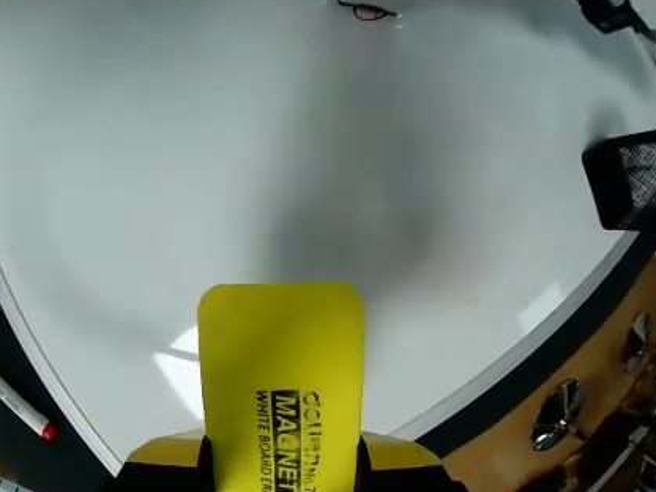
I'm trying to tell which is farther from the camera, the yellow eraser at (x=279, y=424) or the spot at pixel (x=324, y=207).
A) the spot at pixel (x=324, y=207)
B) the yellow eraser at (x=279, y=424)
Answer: A
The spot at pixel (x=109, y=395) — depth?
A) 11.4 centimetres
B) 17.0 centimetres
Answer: B
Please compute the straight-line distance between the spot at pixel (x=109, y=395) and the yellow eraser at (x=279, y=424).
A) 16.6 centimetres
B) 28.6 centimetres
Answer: A
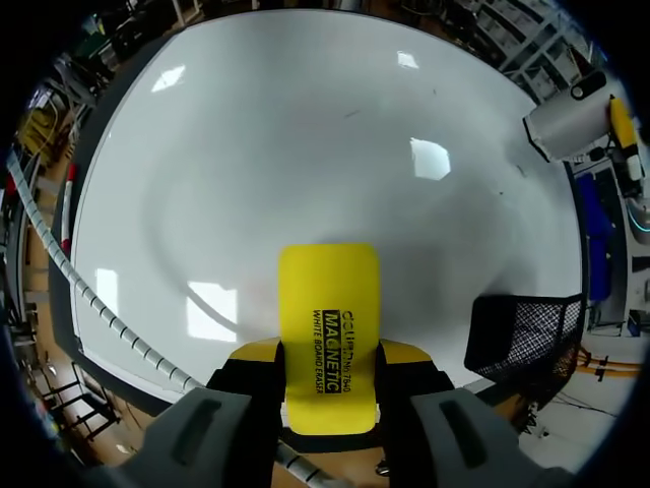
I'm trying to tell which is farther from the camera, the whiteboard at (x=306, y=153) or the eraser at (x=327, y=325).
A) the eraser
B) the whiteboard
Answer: B
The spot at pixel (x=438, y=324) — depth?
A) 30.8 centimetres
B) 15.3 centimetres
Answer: B
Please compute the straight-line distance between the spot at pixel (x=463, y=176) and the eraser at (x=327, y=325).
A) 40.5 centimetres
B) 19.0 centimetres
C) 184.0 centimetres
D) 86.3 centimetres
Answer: B
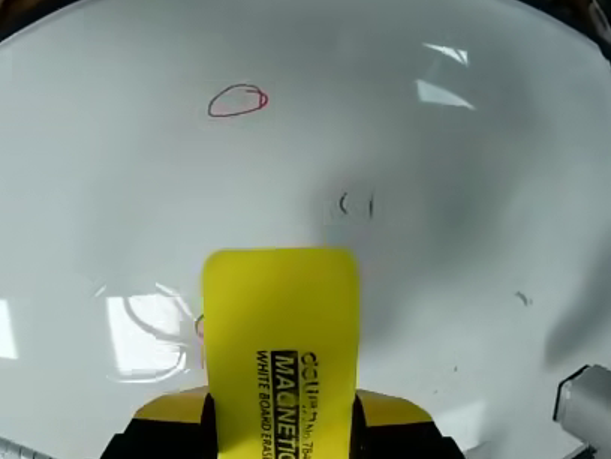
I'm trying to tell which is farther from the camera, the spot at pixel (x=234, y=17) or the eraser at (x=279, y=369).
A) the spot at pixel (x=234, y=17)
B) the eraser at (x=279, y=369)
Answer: A
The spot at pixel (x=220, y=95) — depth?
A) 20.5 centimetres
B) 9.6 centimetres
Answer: A
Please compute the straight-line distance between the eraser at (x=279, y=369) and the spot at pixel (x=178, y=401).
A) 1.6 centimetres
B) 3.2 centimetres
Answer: B
